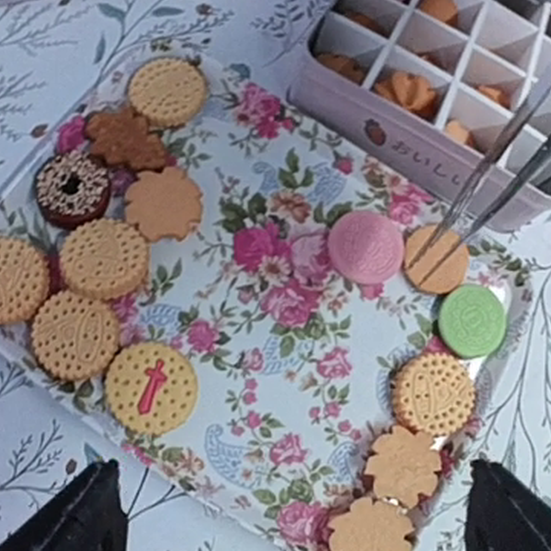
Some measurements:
Sideways direction for the flower-shaped cookie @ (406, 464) to reach alignment with the gripper, in image terms: left.
The horizontal direction the floral tray @ (293, 349) must move in the image to reach the flower-shaped cookie is right.
The floral tray @ (293, 349) is the target; the vertical direction the flower-shaped cookie needs to travel in the image is up.
